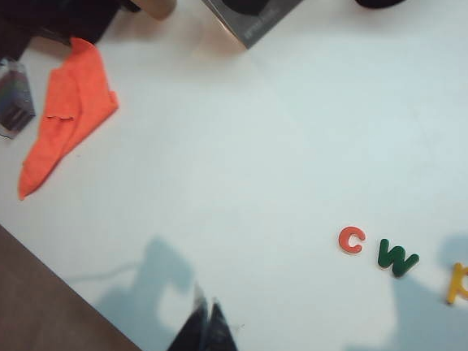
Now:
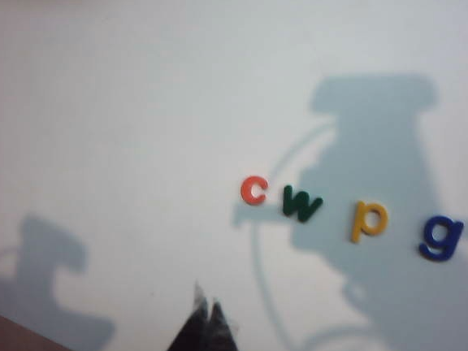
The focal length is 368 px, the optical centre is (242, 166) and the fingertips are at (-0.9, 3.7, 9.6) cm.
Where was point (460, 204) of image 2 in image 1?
out of view
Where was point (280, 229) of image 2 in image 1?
[373, 279]
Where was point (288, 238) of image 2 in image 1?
[380, 288]
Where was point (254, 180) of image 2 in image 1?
[352, 231]
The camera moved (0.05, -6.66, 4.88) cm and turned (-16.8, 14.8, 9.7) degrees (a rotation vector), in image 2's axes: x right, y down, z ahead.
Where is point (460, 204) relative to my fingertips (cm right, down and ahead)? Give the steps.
Match in image 1: out of view, so can't triangulate
Depth by eye ≈ 26.6 cm
Right of the camera ≈ 15.6 cm
Down from the camera ≈ 2.7 cm
Offset = (right, down, depth) − fingertips = (15.6, 2.7, 26.6) − (-0.9, 3.7, 9.6) = (16.5, -1.0, 17.0) cm
If I closed now, would that point be between the fingertips? no
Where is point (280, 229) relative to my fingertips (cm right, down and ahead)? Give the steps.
Match in image 1: (373, 279)
Lens distortion: small
Without the rotation = (373, 279) rotated by (16.8, -14.8, -9.7) degrees = (277, 151)
Disparity in y = 151 − 229 = -78 px
Pixels from centre = 151 − 166 = -15 px
Depth = (focal length × move down − pixels from centre × move ahead) ÷ disparity = (368 × (-6.66) − (-15) × 4.88) ÷ (-78) = (-2450.88 − (-73.2)) ÷ (-78) = -2377.68 ÷ (-78) = 30.5 cm
Right of the camera = (x − centre x) × depth ÷ focal length = (280 − 242) × 30.5 ÷ 368 = 3.1 cm
Down from the camera = (y − centre y) × depth ÷ focal length = (229 − 166) × 30.5 ÷ 368 = 5.2 cm
Offset = (right, down, depth) − fingertips = (3.1, 5.2, 30.5) − (-0.9, 3.7, 9.6) = (4.0, 1.5, 20.9) cm
If I closed now, would that point be between the fingertips? no
